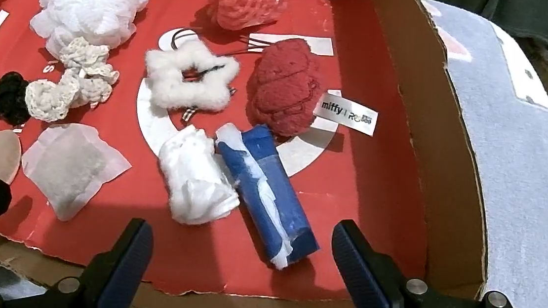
Q: width check, the blue roll vs 2 inches: is it wider
A: nope
Q: Need depth of the red plush bunny at pixel (288,84) from the camera. In inches, please. Reply in plain English.
A: It's roughly 6.3 inches from the lens.
